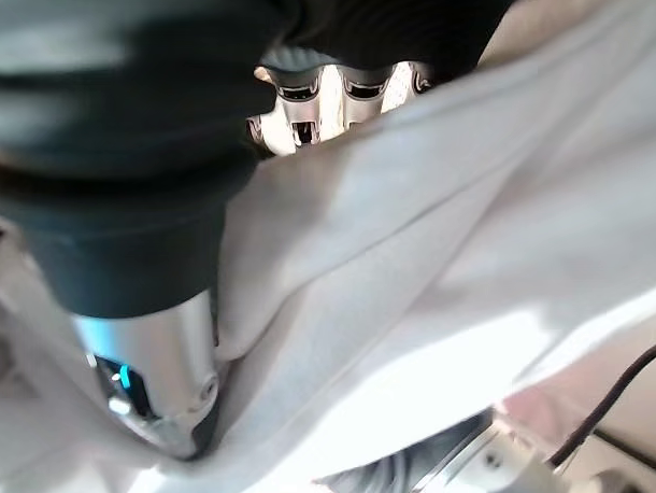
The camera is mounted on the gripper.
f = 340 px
point <181, 350> camera range: 68 mm.
point <151, 66> depth value: 44 mm.
point <647, 45> distance to camera: 99 mm.
camera depth of point <142, 453>: 82 mm.
camera range to point <626, 112>: 101 mm.
point <566, 234> z-depth: 102 mm.
range to point <293, 52>: 77 mm.
